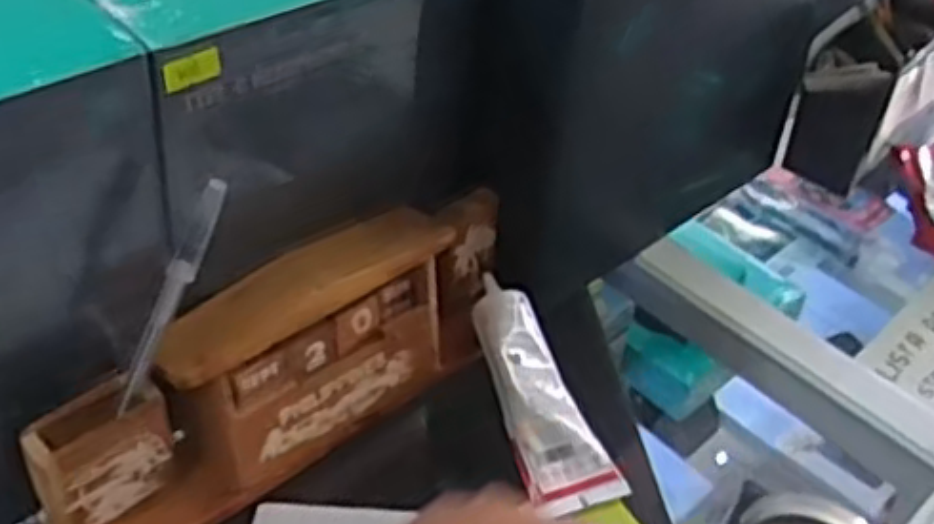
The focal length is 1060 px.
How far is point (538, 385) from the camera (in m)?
0.496
